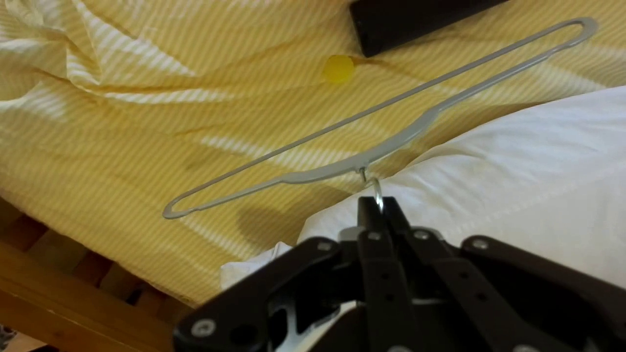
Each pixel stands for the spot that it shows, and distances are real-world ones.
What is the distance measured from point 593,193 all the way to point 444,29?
0.214 metres

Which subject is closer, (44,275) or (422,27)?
(422,27)

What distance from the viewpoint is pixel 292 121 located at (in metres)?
0.421

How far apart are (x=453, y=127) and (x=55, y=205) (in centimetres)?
51.5

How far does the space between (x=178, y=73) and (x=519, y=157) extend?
13.48 inches

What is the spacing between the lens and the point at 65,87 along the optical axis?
368mm

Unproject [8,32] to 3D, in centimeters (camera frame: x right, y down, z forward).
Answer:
(-32.0, -15.2, 37.3)

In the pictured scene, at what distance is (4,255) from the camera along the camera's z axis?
1.544 feet

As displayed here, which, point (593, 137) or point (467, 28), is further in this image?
point (467, 28)

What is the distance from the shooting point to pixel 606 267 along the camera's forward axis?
0.311 meters

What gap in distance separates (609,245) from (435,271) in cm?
30.3

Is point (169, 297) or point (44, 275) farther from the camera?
point (169, 297)

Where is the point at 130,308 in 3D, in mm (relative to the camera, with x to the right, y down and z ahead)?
(-267, 187, 519)

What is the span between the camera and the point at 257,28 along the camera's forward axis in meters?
0.350

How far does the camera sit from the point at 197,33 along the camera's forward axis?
34.2 cm

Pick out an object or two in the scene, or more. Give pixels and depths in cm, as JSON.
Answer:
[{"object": "black bar", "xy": [416, 19], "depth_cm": 35.7}, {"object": "yellow disc", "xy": [338, 68], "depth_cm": 38.7}]

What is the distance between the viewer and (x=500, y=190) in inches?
13.21

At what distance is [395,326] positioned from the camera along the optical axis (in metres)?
0.076
